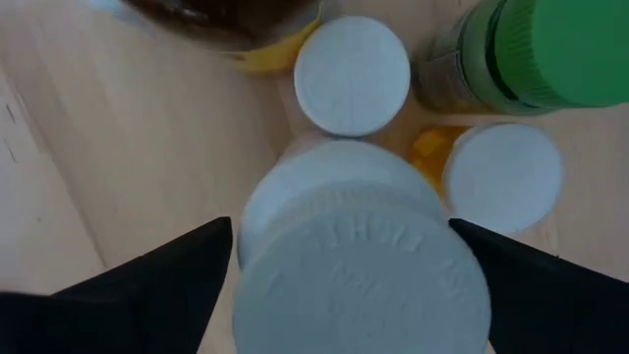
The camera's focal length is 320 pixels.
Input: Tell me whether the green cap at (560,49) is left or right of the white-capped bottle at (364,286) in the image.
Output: right
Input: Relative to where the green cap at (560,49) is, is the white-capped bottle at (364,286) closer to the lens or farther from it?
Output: closer
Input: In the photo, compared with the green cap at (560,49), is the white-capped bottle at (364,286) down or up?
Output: down
